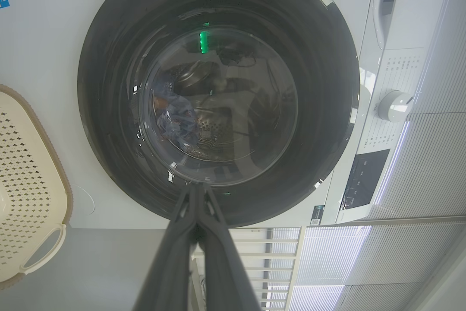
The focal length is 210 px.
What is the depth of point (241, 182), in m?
0.45
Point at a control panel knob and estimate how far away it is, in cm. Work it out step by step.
Pixel: (397, 102)
Edge pixels: (390, 121), (400, 91)
Size in pixels = sqrt((400 - 390)**2 + (121 - 91)**2) = 32 px
Actual size ~ 5.3 cm
Depth = focal length * actual size / size in pixels = 210 * 5.3 / 32 = 34.8 cm
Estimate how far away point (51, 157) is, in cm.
41.4
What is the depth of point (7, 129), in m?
0.38
